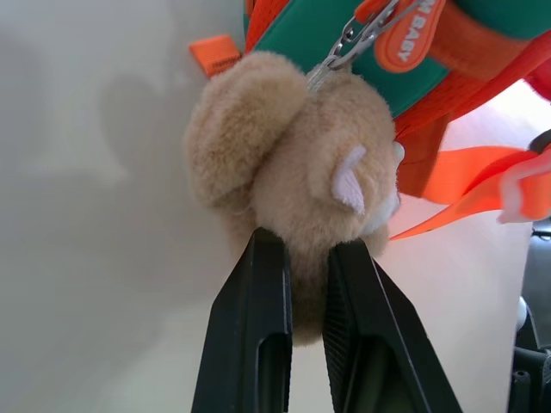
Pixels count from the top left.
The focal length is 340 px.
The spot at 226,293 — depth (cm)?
roughly 6.7 centimeters
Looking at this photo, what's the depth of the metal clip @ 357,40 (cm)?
roughly 9.0 centimeters
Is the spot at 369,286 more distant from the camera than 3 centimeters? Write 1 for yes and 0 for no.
1
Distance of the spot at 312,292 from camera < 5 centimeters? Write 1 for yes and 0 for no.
0
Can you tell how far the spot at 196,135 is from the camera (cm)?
roughly 8.6 centimeters
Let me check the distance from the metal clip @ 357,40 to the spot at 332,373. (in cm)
roughly 8.3 centimeters
